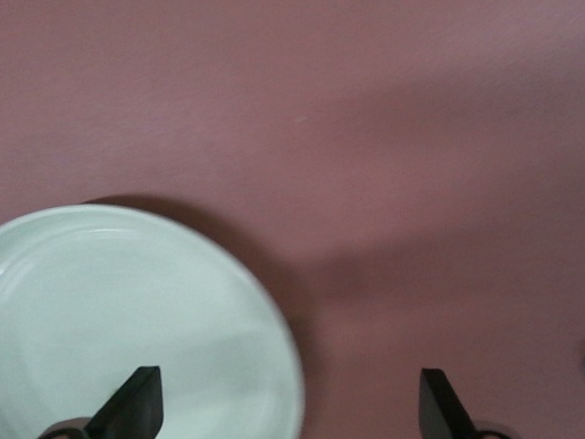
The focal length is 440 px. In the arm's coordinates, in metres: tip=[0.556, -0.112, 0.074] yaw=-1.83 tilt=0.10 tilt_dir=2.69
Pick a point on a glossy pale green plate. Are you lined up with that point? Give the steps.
Glossy pale green plate: at (73, 296)
Going straight down, the gripper lands at: (302, 311)
Error right in the picture ≈ -0.126 m
Error up in the picture ≈ 0.012 m
Picture right, in the arm's axes = (cos(yaw), sin(yaw)) = (cos(-1.83), sin(-1.83)) = (-0.256, -0.967)
Picture up, in the arm's axes = (-sin(yaw), cos(yaw)) = (0.967, -0.256)
Move = error right × picture right + error up × picture up = -0.126 × (-0.256, -0.967) + 0.012 × (0.967, -0.256) = (0.044, 0.119) m
Goal = tip + move = (0.556, -0.112) + (0.044, 0.119) = (0.600, 0.007) m
Length of the move = √(0.044² + 0.119²) = 0.127 m
Lined up (within 0.02 m)? 0.127 ≥ 0.02, so no
